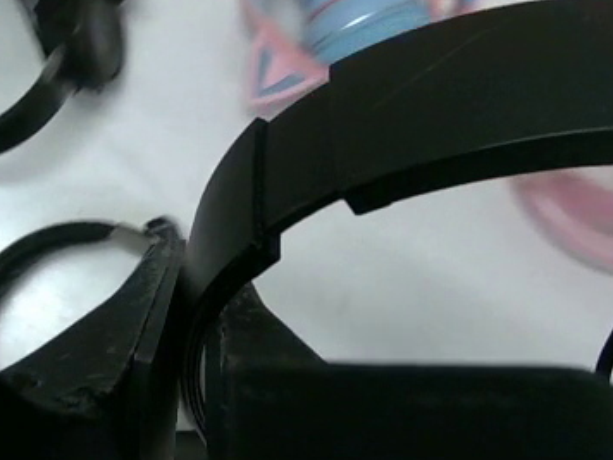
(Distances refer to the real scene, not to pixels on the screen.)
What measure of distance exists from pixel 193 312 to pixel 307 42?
36.5 centimetres

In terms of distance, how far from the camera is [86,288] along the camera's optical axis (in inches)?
16.60

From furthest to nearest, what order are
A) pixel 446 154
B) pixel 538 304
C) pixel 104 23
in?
pixel 538 304, pixel 104 23, pixel 446 154

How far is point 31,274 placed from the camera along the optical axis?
413 mm

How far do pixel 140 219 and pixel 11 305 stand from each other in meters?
0.098

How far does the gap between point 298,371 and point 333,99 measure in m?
0.060

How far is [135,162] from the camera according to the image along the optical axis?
0.444 meters

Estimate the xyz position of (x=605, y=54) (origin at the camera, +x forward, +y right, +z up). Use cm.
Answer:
(7.7, 3.3, 1.9)

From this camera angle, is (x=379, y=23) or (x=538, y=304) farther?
(x=538, y=304)

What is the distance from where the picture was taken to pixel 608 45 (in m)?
0.078

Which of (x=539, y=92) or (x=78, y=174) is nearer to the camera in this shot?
(x=539, y=92)

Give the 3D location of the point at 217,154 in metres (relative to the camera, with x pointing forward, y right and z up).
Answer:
(0.460, -0.061, 0.052)

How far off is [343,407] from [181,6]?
477 millimetres

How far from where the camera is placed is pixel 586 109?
0.073 m

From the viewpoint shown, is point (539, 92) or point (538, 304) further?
point (538, 304)

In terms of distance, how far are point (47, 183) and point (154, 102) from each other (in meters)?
0.091

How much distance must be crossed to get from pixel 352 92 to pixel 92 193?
375 millimetres

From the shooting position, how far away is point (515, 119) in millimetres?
74

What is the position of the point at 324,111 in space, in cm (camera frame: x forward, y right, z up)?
(9.0, 0.2, 1.6)

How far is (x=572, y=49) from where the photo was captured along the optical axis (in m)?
0.079

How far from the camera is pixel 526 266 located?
507 mm

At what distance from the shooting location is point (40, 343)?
409 millimetres

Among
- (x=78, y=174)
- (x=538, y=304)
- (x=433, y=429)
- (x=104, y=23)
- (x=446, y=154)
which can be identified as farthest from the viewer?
(x=538, y=304)
